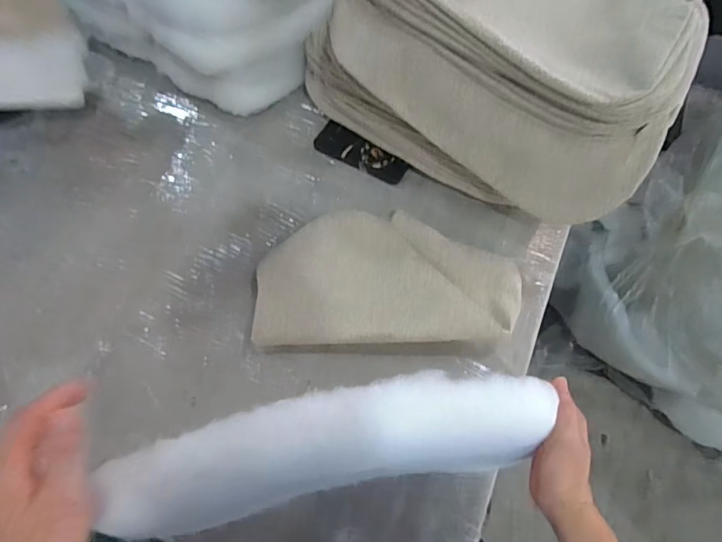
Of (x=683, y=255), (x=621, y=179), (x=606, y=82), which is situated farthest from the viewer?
(x=683, y=255)

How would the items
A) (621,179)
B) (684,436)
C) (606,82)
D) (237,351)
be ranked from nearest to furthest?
(606,82), (621,179), (237,351), (684,436)

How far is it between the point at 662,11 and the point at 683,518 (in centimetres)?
123.8

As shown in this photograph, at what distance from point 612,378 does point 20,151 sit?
1.490 metres

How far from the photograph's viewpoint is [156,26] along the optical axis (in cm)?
70.9

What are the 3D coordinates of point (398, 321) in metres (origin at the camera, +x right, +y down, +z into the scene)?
(0.054, 0.071, 0.647)

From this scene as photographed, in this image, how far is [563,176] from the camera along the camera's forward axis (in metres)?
0.605

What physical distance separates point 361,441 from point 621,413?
1.177 m

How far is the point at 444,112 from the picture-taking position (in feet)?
2.058

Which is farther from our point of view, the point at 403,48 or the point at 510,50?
the point at 403,48

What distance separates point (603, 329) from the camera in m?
1.207

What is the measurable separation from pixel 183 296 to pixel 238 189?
7.64 inches

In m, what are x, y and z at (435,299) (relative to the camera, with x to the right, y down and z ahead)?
(0.105, 0.040, 0.651)

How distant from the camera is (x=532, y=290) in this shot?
678 mm

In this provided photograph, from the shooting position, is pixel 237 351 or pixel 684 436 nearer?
pixel 237 351

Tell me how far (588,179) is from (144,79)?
79.8 centimetres

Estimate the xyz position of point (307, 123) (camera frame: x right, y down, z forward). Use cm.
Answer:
(-9.2, -25.7, 82.8)

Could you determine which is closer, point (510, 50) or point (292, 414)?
point (292, 414)

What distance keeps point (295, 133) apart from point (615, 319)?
90.5cm

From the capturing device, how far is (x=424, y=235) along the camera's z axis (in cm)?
69.3

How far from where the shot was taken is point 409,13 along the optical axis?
595 mm

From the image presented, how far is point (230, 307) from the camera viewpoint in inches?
27.03

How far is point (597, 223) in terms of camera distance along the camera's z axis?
1.320m
